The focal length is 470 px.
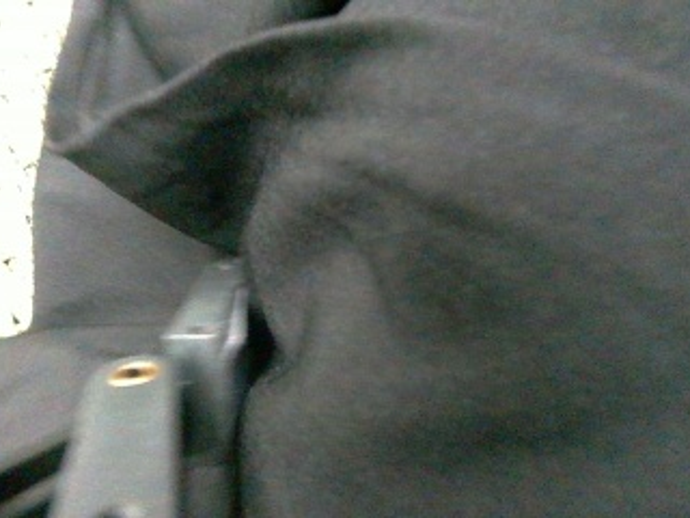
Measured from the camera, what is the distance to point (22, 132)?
0.148m

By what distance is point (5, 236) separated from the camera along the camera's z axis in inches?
5.61

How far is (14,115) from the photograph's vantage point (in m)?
0.149

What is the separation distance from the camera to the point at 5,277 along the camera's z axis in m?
0.140

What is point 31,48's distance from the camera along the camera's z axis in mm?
153

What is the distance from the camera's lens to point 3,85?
0.497 ft

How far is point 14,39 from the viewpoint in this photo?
0.504ft

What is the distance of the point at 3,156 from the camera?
147mm
